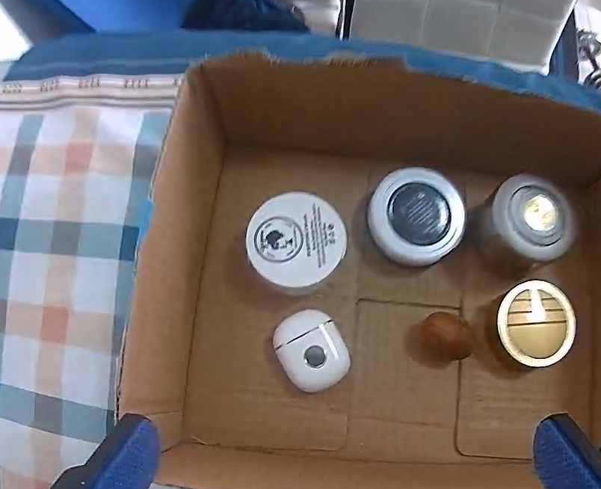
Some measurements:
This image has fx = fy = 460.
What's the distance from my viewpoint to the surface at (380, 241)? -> It's about 325 millimetres away.
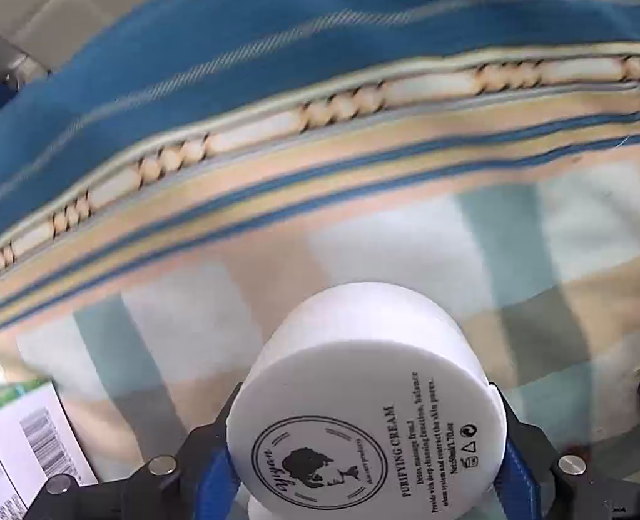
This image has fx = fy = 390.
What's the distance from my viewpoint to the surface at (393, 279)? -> It's about 110 millimetres away.
